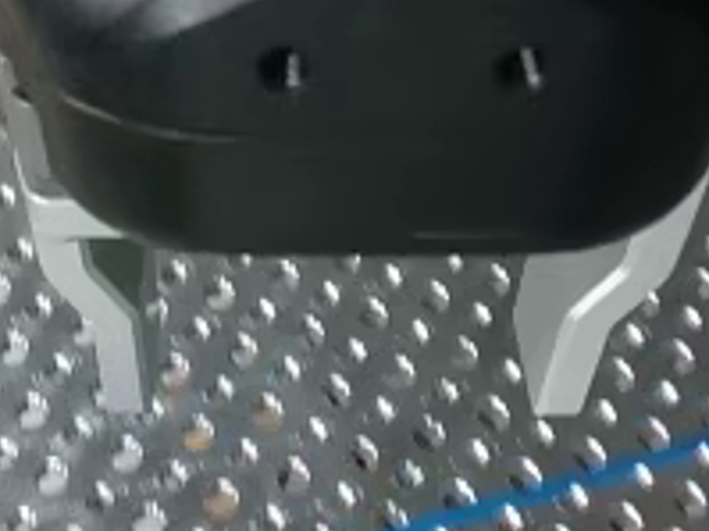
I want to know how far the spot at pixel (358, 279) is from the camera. ~0.320 m
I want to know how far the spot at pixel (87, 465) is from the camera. ~0.276 m
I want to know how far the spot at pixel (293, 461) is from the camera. ~0.287 m
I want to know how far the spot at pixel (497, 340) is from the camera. ~0.316 m
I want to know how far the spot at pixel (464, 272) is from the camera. ~0.327 m
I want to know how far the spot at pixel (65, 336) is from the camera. ~0.294 m
